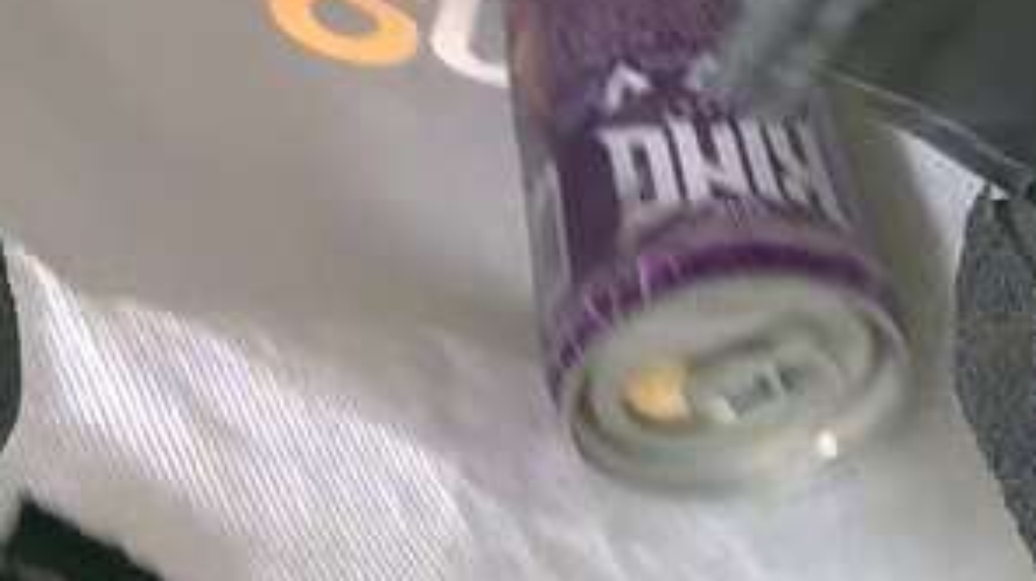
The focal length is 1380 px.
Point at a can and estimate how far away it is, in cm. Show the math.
Location: (670, 124)
Edge pixels: (523, 176), (831, 130)
Apparent size = sqrt((831 - 523)**2 + (176 - 130)**2) = 311 px
Actual size ~ 5.7 cm
Distance from the camera = focal length * actual size / apparent size = 1380 * 5.7 / 311 = 25.3 cm
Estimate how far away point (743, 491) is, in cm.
24.2
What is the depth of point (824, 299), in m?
0.23
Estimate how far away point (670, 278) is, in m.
0.22
